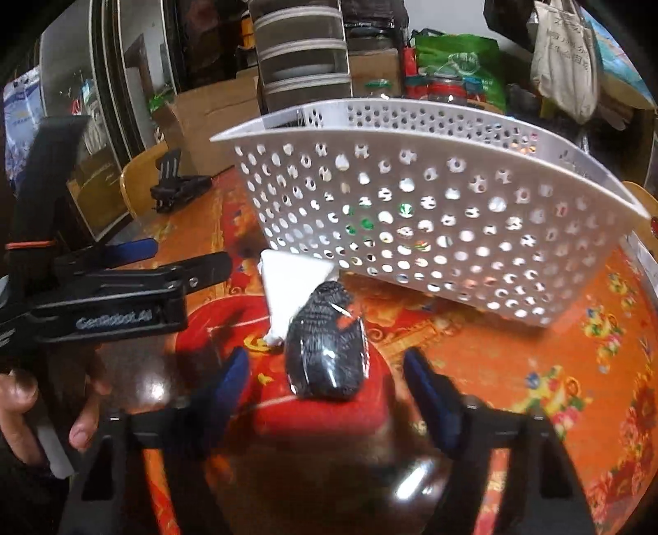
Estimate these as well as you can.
Q1. What is the true 3D distance from the point at (316, 176) to the point at (376, 457) in centimetres?
A1. 16.2 cm

Q2. What is the distance between the camera and the point at (325, 244) in centimetres?
A2. 18.2 cm

Q3. Checking: how far is the point at (151, 154) from the point at (325, 244) in centimetres?
A3. 65.7 cm

Q4. Is distance camera to the point at (376, 457) smaller than 6 cm? Answer yes or no.
A4. no

Q5. Along the viewing direction, how far away is the point at (383, 382) in centimetres?
A5. 14.5 cm

